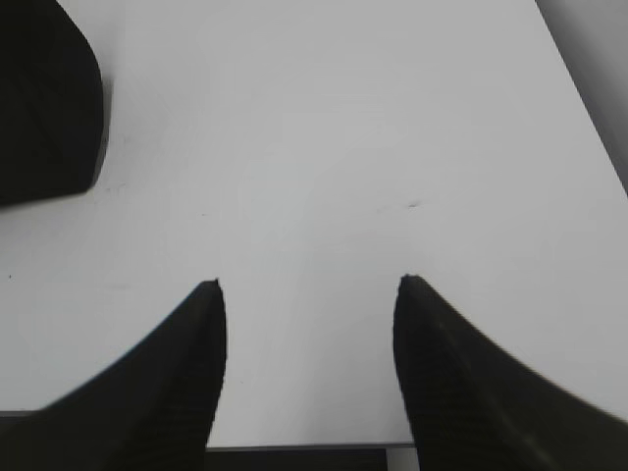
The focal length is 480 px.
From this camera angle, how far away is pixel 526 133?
432mm

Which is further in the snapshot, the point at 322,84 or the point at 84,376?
the point at 322,84

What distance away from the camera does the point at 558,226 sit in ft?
1.242

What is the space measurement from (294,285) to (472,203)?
15.9cm

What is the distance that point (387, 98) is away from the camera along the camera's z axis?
0.461 meters

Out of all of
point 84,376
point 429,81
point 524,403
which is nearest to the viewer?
point 524,403

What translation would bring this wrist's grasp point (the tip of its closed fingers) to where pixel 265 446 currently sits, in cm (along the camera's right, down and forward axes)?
(-3.0, 11.5, 17.6)

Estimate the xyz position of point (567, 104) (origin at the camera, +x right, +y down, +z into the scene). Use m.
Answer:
(0.234, -0.105, 0.451)

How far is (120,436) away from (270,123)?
0.403m

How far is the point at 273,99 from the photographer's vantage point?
46.5cm

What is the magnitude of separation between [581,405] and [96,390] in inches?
2.81

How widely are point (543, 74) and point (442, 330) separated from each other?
461 mm

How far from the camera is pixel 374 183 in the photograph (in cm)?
40.5

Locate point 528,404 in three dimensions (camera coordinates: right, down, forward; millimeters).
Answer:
(30, 27, 69)

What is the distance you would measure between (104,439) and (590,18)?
0.613 m

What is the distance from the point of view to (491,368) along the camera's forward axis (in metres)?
0.079

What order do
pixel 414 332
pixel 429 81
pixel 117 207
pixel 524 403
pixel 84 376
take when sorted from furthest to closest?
pixel 429 81 → pixel 117 207 → pixel 84 376 → pixel 414 332 → pixel 524 403

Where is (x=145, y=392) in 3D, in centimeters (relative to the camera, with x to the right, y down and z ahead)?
(-2.6, 2.6, 7.3)

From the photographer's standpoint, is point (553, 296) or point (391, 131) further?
point (391, 131)

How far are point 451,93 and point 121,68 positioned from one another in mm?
336

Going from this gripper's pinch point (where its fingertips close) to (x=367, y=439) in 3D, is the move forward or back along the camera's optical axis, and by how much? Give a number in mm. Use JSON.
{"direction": "forward", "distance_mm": 176}

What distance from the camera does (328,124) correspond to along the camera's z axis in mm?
444

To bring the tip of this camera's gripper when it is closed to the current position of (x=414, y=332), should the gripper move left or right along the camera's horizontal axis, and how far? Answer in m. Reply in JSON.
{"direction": "right", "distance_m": 0.022}

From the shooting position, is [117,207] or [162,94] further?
[162,94]

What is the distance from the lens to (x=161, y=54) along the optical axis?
513 mm

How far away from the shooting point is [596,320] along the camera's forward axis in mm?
337

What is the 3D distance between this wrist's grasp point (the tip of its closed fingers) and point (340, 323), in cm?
22.3
